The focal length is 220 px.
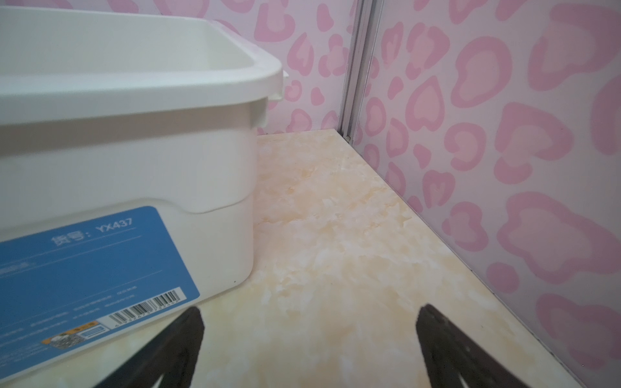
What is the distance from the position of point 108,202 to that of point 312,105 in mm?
425

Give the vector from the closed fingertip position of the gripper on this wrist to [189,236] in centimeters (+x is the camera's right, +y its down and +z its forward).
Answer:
(-7.1, -2.6, 3.7)

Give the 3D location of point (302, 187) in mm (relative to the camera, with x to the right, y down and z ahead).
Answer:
(-10, -9, 315)

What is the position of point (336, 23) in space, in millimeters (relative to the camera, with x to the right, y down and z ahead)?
(51, -292, 397)

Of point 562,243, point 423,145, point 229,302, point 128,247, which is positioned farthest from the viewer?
point 423,145

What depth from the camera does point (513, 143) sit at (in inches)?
9.49

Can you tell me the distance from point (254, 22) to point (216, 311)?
396mm

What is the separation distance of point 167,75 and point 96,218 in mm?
71

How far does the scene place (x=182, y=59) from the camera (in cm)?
24.5

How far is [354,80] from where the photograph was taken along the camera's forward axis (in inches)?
17.51

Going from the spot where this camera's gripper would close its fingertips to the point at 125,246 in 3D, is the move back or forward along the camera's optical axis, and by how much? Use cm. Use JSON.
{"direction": "forward", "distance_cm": 2.0}

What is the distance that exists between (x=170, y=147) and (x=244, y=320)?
14.8cm

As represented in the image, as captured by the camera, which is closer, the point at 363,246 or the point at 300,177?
the point at 363,246

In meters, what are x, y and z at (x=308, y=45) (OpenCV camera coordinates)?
(-0.001, -0.257, 0.401)

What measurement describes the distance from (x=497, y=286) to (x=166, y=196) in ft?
1.196

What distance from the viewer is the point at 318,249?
241 mm

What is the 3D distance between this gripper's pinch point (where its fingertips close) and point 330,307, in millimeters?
113

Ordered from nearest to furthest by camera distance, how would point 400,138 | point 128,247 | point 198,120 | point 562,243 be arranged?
point 198,120 < point 128,247 < point 562,243 < point 400,138

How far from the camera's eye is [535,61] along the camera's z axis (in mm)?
215

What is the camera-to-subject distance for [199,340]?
92 mm

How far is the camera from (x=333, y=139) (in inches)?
17.23

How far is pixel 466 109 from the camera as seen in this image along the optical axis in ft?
0.919

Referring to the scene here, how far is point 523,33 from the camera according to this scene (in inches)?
8.66

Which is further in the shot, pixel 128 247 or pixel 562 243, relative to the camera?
pixel 562 243

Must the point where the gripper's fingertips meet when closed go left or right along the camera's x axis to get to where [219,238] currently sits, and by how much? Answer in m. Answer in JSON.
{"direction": "left", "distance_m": 0.059}

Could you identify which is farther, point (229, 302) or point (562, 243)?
point (562, 243)

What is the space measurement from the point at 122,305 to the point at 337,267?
0.568 feet
